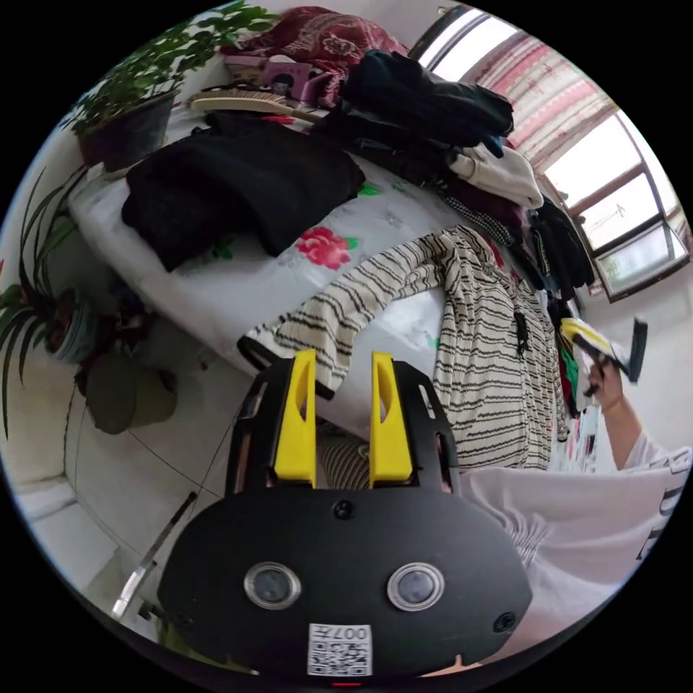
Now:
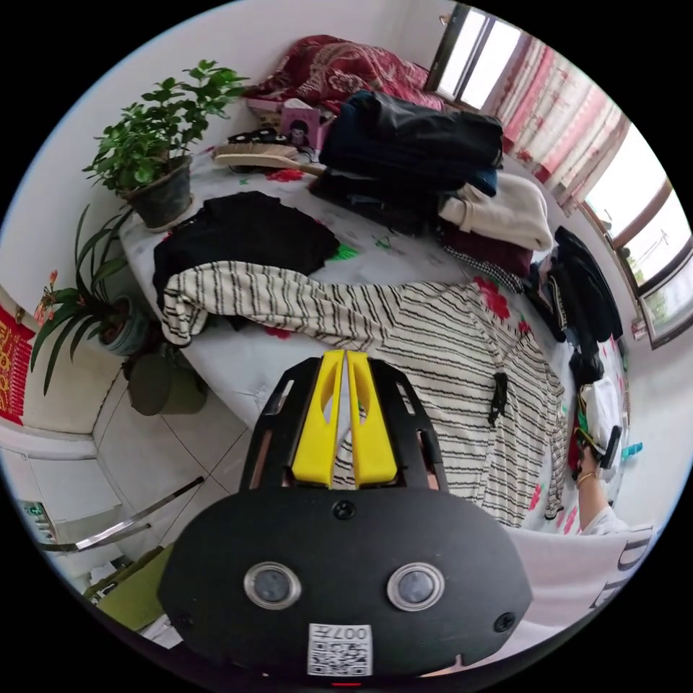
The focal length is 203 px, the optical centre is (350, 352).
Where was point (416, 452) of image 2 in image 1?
on the gripper
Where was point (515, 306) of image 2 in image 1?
[504, 257]
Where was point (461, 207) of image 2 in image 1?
[470, 163]
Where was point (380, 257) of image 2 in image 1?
[400, 198]
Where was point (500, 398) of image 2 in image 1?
[523, 331]
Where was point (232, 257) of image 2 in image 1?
[259, 166]
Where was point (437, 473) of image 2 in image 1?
on the gripper
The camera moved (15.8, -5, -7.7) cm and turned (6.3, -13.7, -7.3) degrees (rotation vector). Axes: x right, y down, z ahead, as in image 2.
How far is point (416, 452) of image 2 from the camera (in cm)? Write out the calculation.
Same point in image 1: it moves with the camera, so can't triangulate
Depth: about 6.7 cm
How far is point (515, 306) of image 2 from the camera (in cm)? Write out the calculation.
Same point in image 1: (504, 257)
Lens distortion: too large to triangulate
Depth: about 45.2 cm
